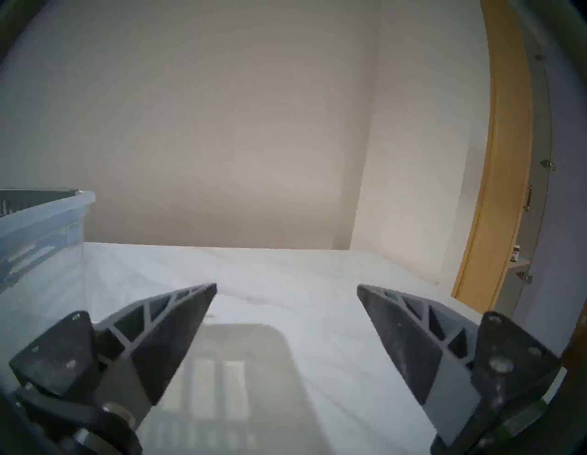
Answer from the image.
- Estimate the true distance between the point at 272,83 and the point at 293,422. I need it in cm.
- 107.9 cm
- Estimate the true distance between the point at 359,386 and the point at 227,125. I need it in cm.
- 95.8 cm
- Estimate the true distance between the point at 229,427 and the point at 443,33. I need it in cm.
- 119.9 cm
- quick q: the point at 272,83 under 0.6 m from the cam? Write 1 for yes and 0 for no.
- 0
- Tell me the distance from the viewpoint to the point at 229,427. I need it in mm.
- 221 mm
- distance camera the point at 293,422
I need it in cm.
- 23.9 cm
